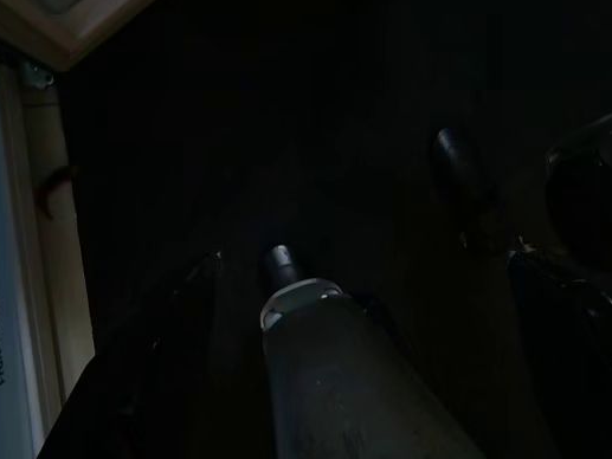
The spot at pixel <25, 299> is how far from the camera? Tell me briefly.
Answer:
Estimated at 52.6 centimetres.
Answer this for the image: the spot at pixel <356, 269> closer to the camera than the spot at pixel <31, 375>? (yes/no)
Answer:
No.
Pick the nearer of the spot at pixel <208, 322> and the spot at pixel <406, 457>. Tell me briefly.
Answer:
The spot at pixel <208, 322>, by the look of it.
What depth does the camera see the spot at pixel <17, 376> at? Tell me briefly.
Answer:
Approximately 50.4 centimetres.
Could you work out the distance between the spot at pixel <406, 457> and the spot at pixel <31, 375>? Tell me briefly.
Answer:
Around 50.0 centimetres.
